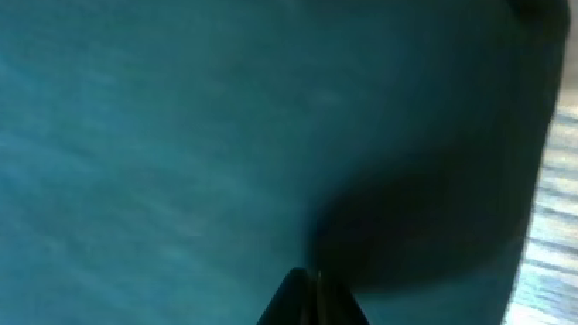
The spot at [379, 23] has a depth from the camera of 10.9 cm.
Straight-line distance, the spot at [44, 149] to the spot at [532, 24]: 15.7 cm.
The distance from the spot at [218, 187] to the spot at [57, 41] is 6.8 cm.
The camera's distance to the spot at [57, 41] comes out to 14.3 cm.
The extra depth of the spot at [218, 187] over the spot at [508, 91] is 3.9 cm.
